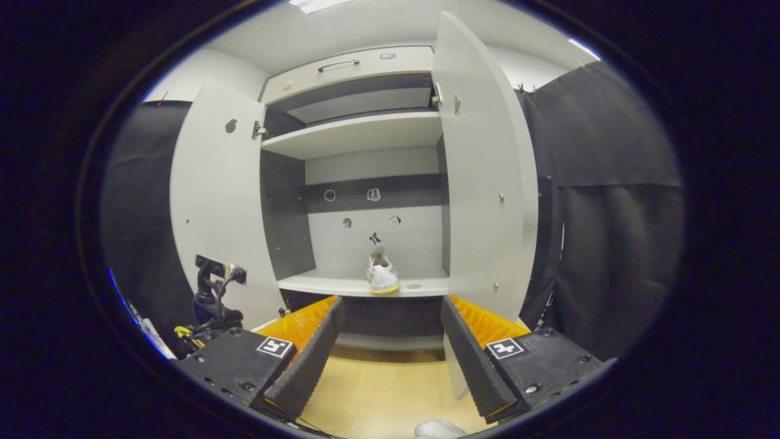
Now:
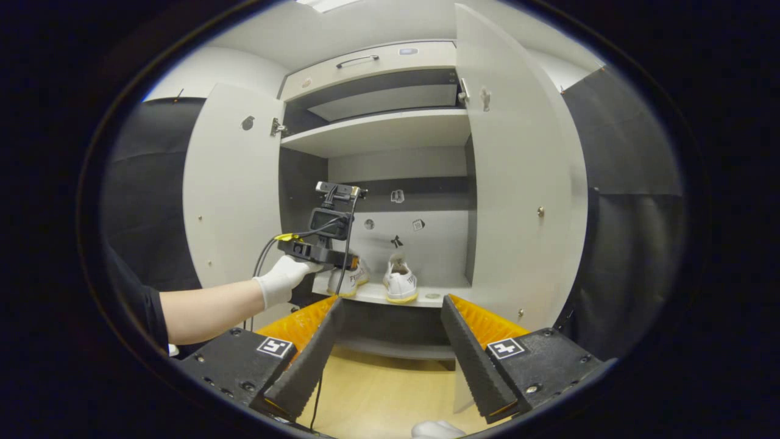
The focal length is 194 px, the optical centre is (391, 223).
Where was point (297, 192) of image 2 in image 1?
[277, 194]
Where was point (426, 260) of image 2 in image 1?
[404, 254]
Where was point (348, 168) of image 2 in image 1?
[325, 169]
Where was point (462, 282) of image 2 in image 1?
[441, 273]
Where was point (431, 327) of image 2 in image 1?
[416, 316]
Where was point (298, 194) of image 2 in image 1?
[278, 196]
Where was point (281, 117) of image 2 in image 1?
[262, 120]
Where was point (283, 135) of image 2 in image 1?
[263, 138]
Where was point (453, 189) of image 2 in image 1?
[427, 186]
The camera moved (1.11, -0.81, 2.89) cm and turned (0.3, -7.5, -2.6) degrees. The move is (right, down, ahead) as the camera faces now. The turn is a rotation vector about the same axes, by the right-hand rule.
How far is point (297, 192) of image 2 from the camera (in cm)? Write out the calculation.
Match in image 1: (277, 194)
Lens distortion: too large to triangulate
Estimated depth ~ 53.8 cm
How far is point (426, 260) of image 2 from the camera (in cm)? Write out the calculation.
Match in image 1: (404, 254)
Lens distortion: small
Corrected for the turn = (404, 254) rotated by (-0.3, 7.5, 2.6) degrees = (428, 257)
Parallax in y = 257 - 260 = -3 px, too small to triangulate
Estimated depth ~ 64.6 cm
